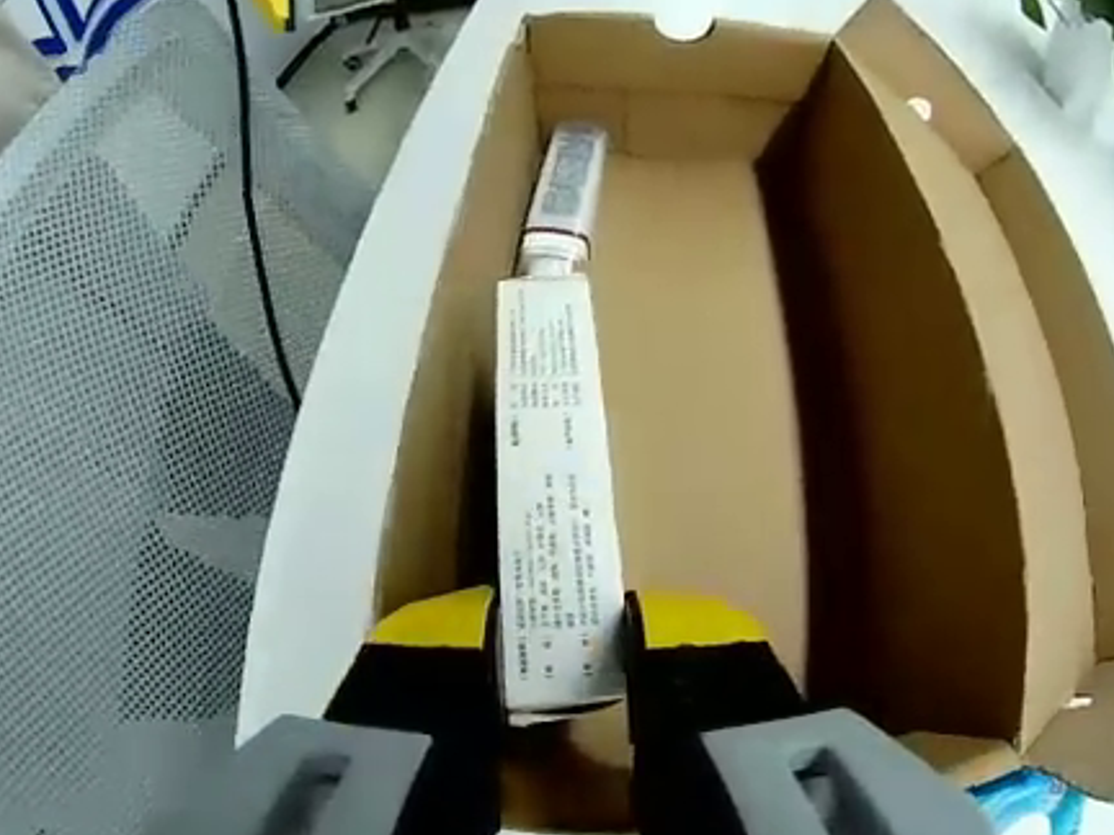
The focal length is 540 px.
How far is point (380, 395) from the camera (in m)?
0.223
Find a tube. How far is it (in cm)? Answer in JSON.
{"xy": [566, 194], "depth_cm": 23.4}
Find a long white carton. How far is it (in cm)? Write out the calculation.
Pixel: (563, 519)
Edges: (497, 497), (611, 494)
Size in the image = sqrt((611 - 497)**2 + (497 - 494)**2) = 114 px
Actual size ~ 2.7 cm
Distance from the camera = focal length * actual size / size in the image = 540 * 2.7 / 114 = 12.8 cm
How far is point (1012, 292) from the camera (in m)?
0.193
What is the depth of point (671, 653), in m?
0.080
